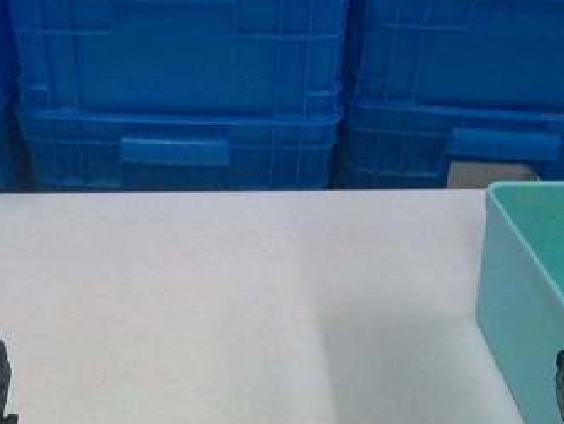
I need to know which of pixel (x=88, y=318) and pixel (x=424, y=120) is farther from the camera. pixel (x=424, y=120)
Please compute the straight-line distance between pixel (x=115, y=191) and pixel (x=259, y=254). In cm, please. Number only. 20.7
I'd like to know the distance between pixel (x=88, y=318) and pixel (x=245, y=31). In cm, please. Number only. 28.2
